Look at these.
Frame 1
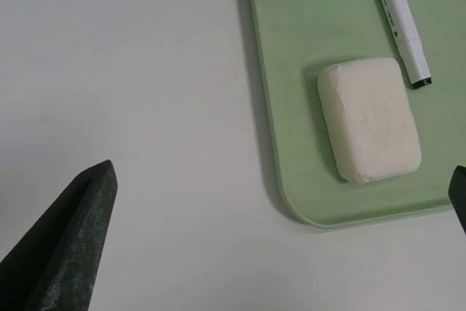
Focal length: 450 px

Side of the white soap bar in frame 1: right.
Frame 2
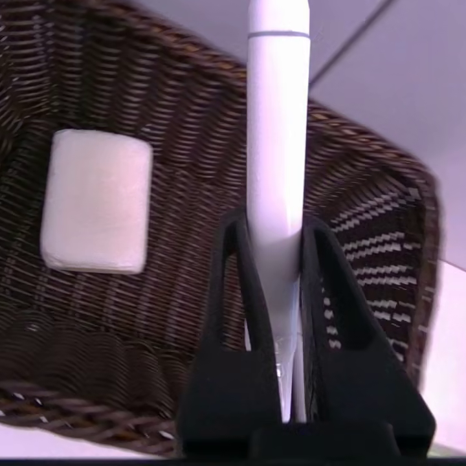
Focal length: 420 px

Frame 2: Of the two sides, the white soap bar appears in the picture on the left.
